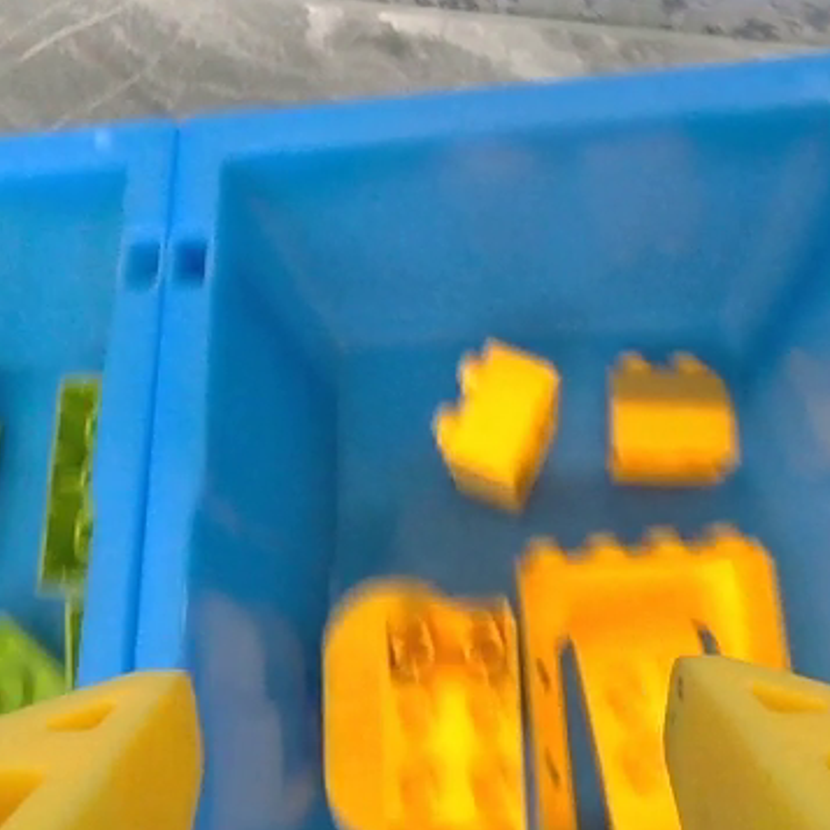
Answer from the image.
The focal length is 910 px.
Question: How far ahead of your fingertips is the bin located at <166, 503>, counting only the way the gripper faces?
Answer: The approach-axis offset between the TCP and the bin located at <166, 503> is 7.7 centimetres.

Question: How far across, left or right, is the bin located at <166, 503> from the jaws?
Answer: The lateral shift required before the jaws line up with the bin located at <166, 503> is 5.0 centimetres to the left.

